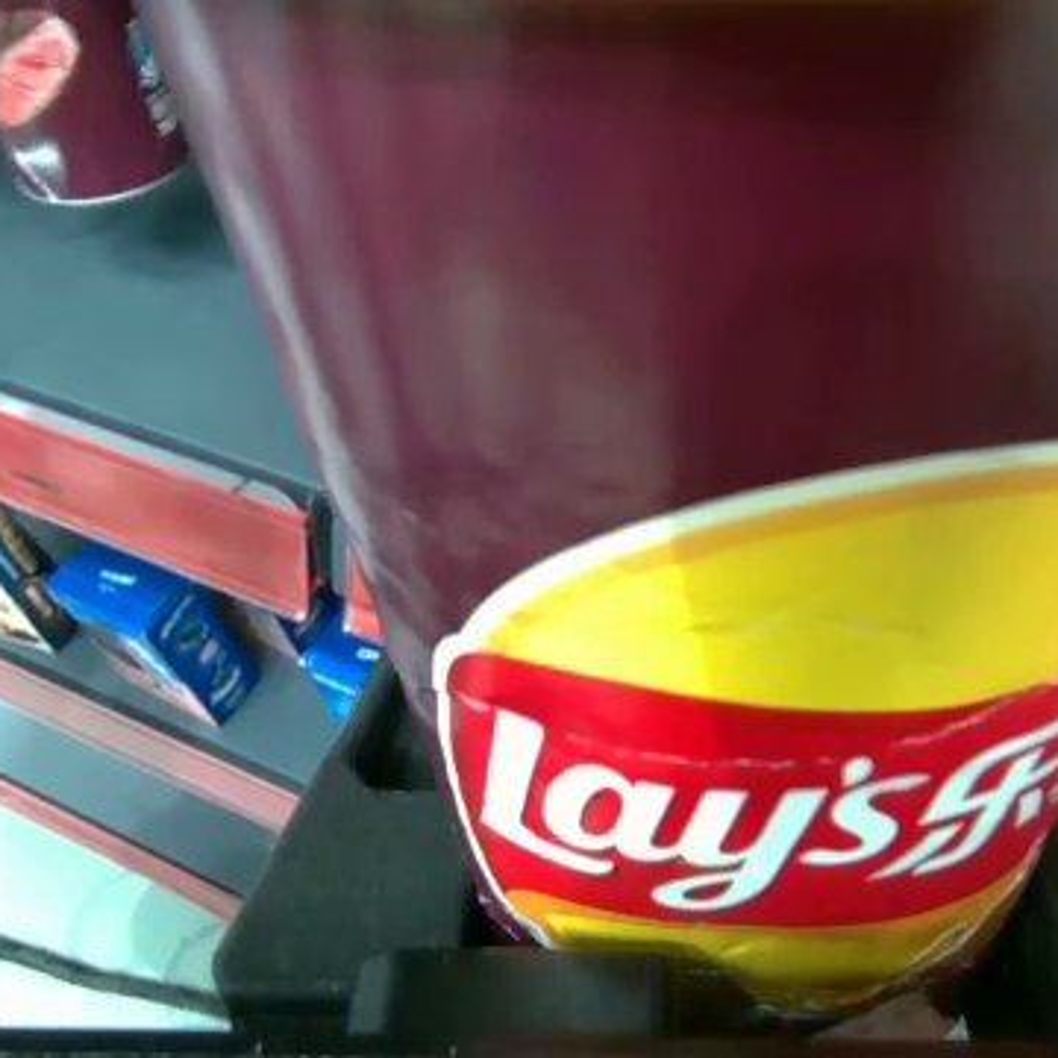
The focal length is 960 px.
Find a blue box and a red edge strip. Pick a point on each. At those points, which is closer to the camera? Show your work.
Blue box: pixel (154, 612), depth ≈ 62.5 cm
Red edge strip: pixel (69, 824), depth ≈ 111.8 cm
Compare the depths: 62.5 < 111.8
Closer: blue box
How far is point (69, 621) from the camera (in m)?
0.751
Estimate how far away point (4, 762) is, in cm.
114.3
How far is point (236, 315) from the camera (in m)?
0.367
